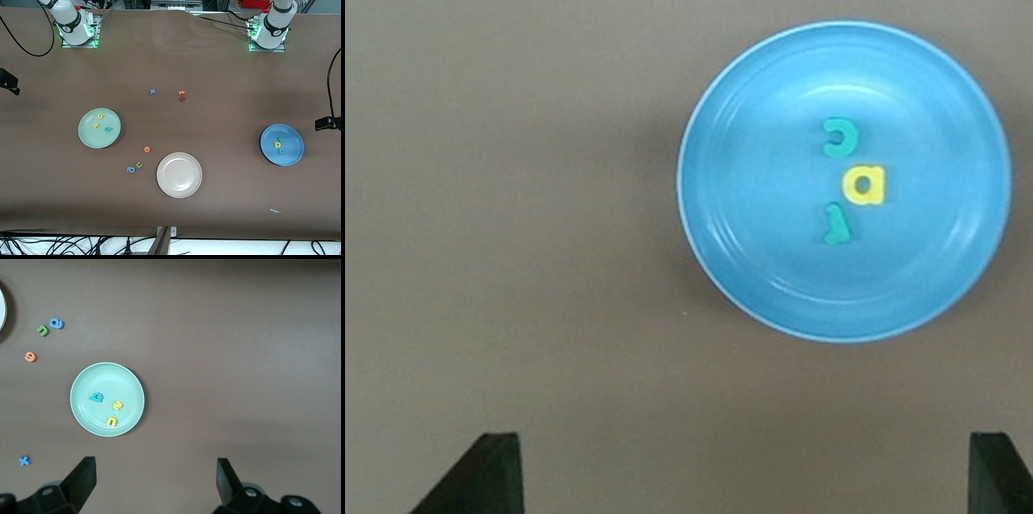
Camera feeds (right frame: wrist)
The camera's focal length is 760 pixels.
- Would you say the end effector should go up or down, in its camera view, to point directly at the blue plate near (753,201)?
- Up.
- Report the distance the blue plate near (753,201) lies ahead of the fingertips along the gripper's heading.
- 31 cm.
